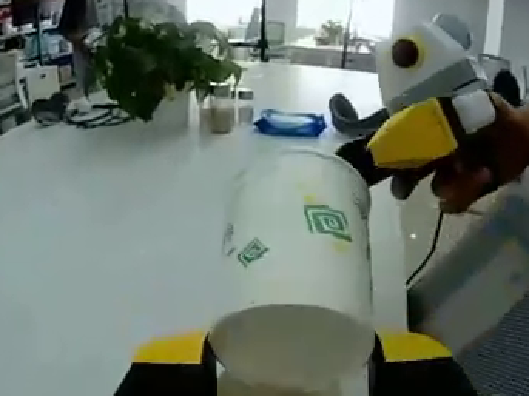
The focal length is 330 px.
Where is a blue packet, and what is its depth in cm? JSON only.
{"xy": [273, 122], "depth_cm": 81.5}
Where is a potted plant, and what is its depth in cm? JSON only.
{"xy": [147, 63], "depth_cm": 63.7}
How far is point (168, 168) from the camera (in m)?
0.63
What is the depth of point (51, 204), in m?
0.48
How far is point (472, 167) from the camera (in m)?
0.20
